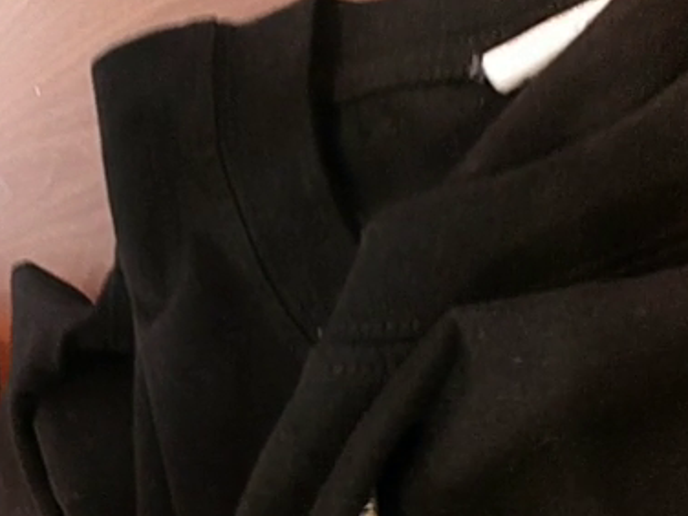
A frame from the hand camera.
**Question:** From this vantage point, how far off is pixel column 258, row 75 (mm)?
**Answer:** 130

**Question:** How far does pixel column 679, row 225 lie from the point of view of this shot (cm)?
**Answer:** 8.5

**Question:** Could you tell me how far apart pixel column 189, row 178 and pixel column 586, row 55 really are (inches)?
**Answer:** 3.3

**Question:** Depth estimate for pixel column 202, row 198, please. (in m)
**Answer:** 0.130

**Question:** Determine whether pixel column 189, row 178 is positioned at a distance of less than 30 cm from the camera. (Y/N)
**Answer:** Y

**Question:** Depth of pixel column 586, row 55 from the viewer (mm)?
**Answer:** 95

